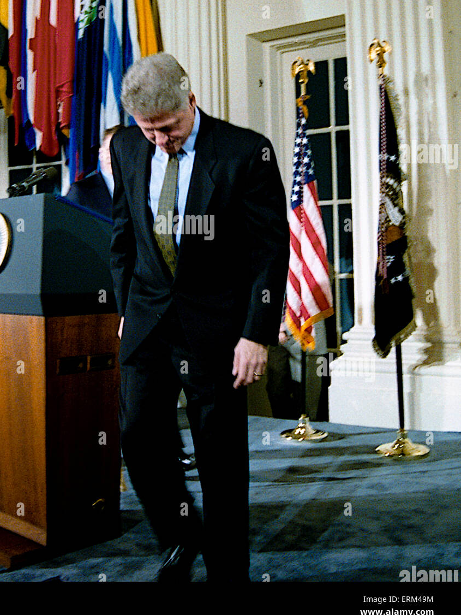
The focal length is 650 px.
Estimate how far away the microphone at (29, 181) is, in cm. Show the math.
Edge pixels: (8, 195), (56, 168)
Actual size across the line of sight: about 17.9 cm
Size in the image = sqrt((56 - 8)^2 + (195 - 168)^2) = 55 px
Distance from the camera = focal length * actual size / size in the image = 650 * 17.9 / 55 = 211.5 cm
